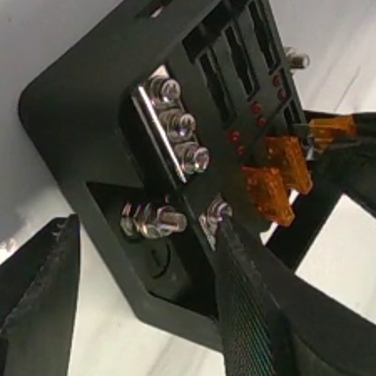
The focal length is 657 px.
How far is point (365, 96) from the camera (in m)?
0.29
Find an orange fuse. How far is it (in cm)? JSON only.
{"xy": [330, 133], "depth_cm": 18.6}
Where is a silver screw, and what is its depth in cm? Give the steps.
Position in the image: (151, 223)
Endpoints: (121, 220), (186, 220)
Size in the image = 186 - 121 = 65 px
Actual size: about 1.6 cm
Depth = focal length * actual size / size in the image = 657 * 1.6 / 65 = 16.2 cm
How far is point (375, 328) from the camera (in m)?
0.09
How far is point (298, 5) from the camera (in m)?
0.24
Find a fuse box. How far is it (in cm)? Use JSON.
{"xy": [114, 86], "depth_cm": 13.4}
